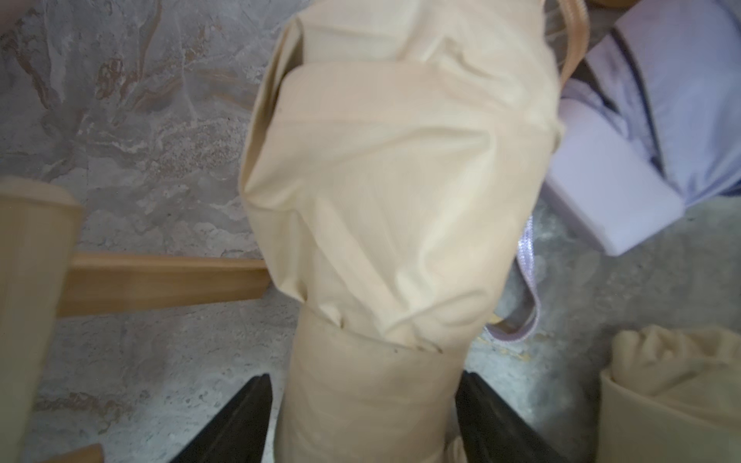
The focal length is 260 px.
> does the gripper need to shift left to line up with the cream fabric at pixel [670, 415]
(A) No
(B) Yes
A
